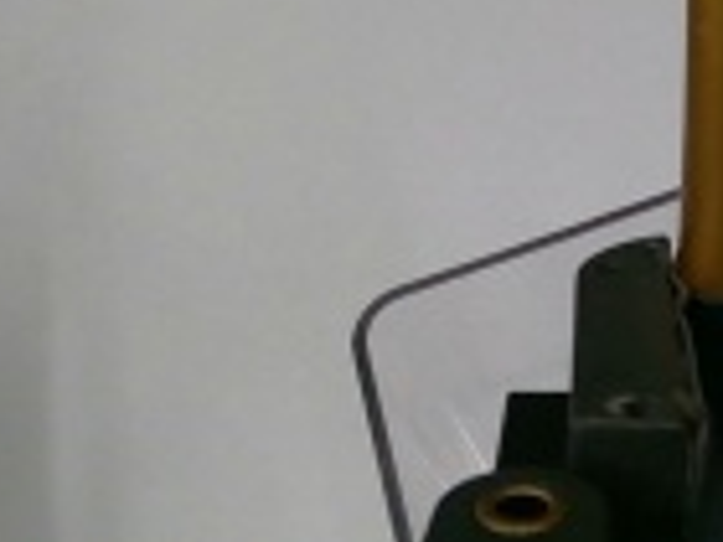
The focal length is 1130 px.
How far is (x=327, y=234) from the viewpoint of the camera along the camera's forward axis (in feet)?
1.005

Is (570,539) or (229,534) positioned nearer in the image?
(570,539)

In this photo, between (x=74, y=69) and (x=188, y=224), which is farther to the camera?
(x=74, y=69)

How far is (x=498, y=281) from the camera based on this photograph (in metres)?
0.158

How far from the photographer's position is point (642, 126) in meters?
0.291

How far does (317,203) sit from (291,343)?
43 mm

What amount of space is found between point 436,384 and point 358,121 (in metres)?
0.177

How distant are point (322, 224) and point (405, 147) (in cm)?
3.1

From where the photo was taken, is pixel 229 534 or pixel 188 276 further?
pixel 188 276

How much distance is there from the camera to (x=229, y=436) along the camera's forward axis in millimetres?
283

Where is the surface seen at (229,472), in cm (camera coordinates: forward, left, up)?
(27.7, 2.9, -4.7)

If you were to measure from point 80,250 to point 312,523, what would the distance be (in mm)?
113

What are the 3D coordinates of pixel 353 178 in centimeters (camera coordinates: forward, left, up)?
(31.4, 0.1, 2.6)

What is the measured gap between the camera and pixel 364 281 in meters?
0.294

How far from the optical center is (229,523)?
0.887 ft

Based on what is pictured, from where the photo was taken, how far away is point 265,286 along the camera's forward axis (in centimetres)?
30.4

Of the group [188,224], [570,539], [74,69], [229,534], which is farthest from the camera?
[74,69]

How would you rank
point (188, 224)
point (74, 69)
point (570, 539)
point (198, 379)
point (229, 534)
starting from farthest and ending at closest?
point (74, 69), point (188, 224), point (198, 379), point (229, 534), point (570, 539)

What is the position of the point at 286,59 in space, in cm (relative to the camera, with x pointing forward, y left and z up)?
(34.7, 2.1, 6.4)

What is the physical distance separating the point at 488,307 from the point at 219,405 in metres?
0.142

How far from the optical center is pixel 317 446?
273mm

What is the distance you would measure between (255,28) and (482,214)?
0.356 ft

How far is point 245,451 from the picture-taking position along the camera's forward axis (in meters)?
0.280
